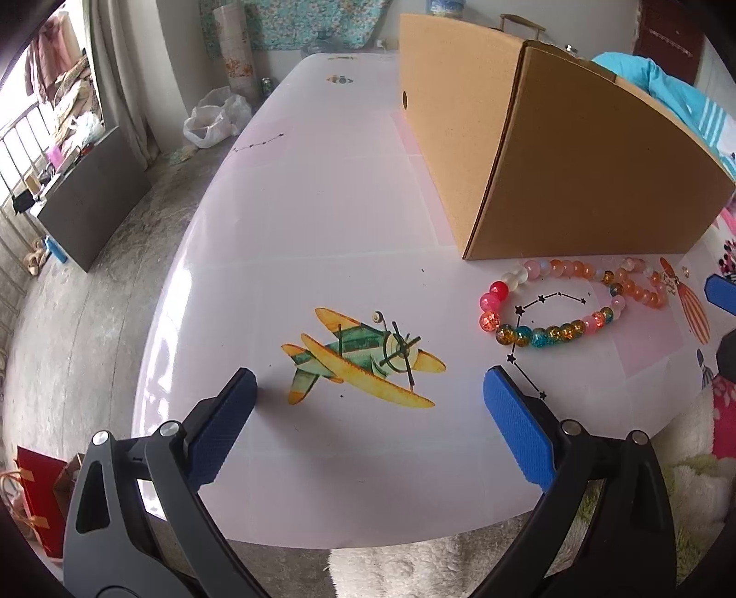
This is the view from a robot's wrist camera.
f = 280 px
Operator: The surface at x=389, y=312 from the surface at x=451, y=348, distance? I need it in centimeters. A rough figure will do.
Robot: I get 4 centimetres.
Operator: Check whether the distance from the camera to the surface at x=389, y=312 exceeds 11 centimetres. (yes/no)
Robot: Yes
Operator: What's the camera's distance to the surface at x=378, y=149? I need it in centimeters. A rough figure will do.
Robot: Approximately 24 centimetres.
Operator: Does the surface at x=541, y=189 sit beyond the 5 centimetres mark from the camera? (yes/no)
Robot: Yes
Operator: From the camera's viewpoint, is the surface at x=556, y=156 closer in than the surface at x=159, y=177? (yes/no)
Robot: Yes
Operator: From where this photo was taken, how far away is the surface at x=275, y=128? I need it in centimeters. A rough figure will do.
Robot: It's roughly 27 centimetres from the lens.
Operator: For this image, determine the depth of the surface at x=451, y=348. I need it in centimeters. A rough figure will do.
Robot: About 14 centimetres from the camera.
